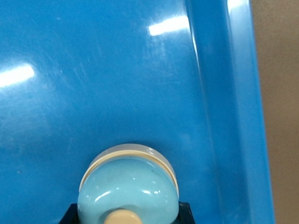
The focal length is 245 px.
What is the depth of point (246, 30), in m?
0.12
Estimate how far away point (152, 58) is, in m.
0.15
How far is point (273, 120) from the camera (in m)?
0.17
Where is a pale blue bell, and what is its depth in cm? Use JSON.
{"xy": [128, 206], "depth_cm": 12.3}
